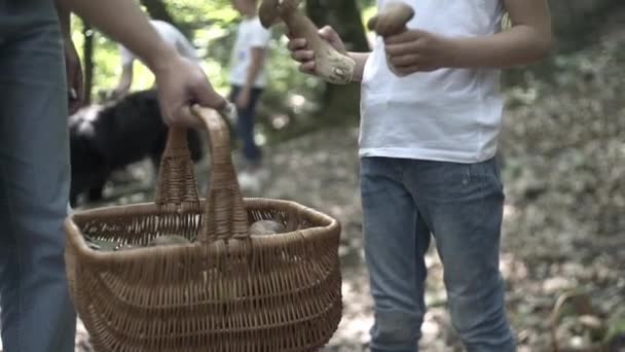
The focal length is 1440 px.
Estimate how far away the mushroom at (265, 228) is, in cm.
195.7
